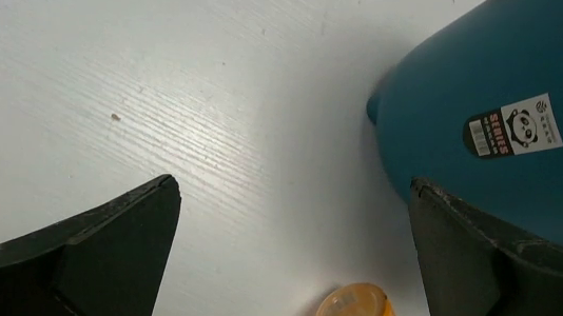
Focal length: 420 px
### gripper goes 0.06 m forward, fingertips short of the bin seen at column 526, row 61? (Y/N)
Y

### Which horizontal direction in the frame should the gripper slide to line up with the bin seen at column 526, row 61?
right

